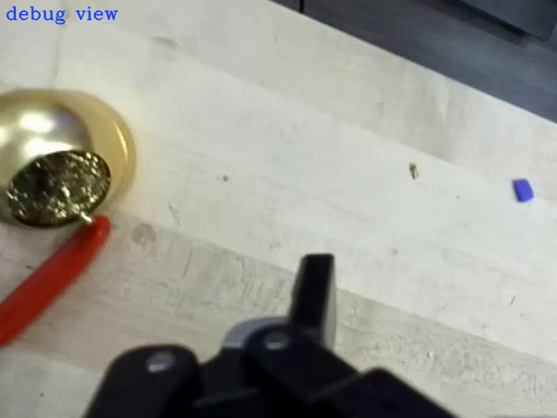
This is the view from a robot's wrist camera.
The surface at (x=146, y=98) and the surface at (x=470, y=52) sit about one hundred seven centimetres from each other.
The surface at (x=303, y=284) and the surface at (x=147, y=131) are twenty-five centimetres apart.
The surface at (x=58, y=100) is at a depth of thirty-two centimetres.
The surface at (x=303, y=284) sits fourteen centimetres from the camera.
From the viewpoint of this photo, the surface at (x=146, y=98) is thirty-seven centimetres away.
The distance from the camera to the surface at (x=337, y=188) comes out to thirty-seven centimetres.
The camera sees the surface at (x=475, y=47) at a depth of one hundred twenty-eight centimetres.
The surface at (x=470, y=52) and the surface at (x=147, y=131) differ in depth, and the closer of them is the surface at (x=147, y=131).
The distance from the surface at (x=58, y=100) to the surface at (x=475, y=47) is one hundred twelve centimetres.
